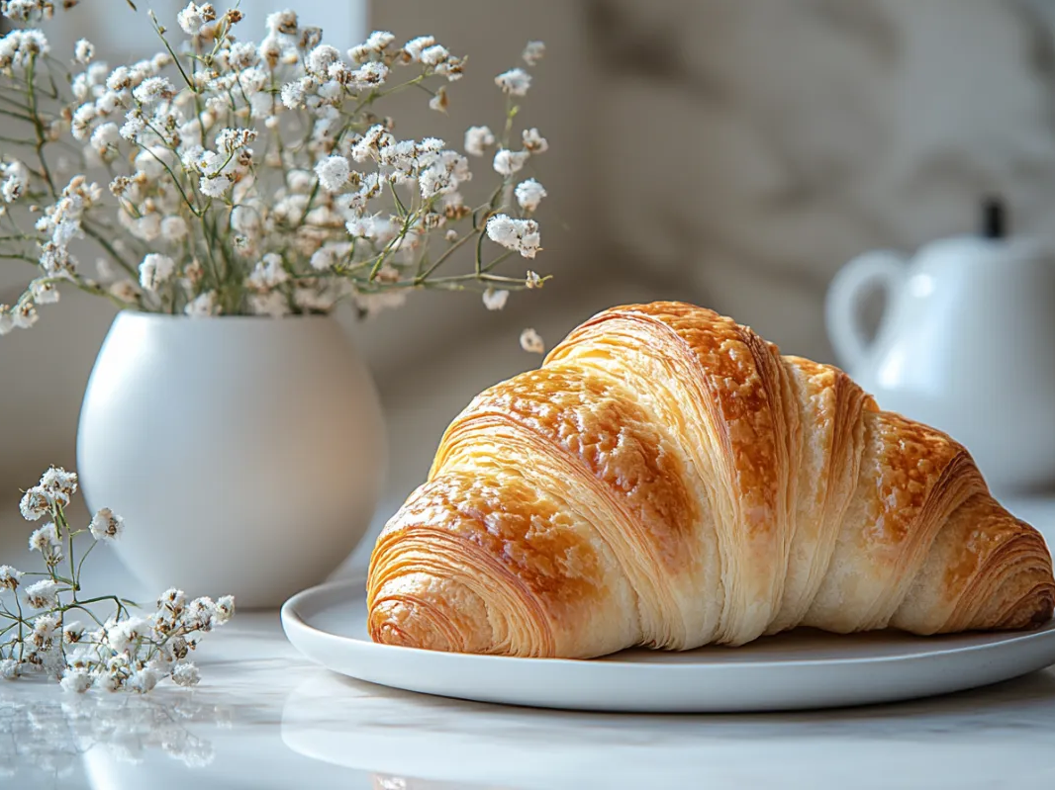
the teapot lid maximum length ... 5.7 cm
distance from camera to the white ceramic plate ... 57.6 cm
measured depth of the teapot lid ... 103.0 cm
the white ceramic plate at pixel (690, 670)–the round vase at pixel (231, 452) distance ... 18.2 cm
